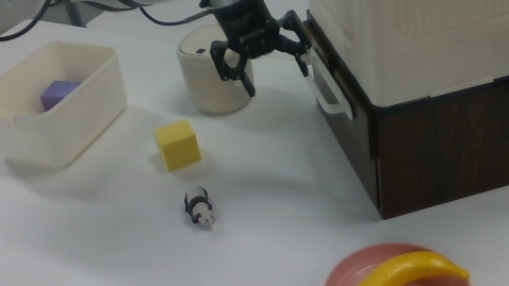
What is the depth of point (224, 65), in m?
0.98
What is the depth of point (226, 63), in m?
1.00
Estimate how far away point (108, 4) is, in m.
0.86
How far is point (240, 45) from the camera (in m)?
0.96
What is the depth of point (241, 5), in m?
0.90
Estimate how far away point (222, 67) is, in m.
0.98
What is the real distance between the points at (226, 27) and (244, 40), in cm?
4.5
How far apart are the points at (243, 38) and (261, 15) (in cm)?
5.3
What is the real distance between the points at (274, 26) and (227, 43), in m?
0.08
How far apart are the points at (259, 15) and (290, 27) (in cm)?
5.2
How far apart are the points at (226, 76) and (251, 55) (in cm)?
5.3
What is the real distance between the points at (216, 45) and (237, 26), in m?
0.07
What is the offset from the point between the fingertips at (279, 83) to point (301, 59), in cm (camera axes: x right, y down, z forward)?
3.4, -3.6, -3.2
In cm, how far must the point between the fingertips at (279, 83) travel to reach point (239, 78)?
6.6
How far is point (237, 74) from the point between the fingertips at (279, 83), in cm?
6.8
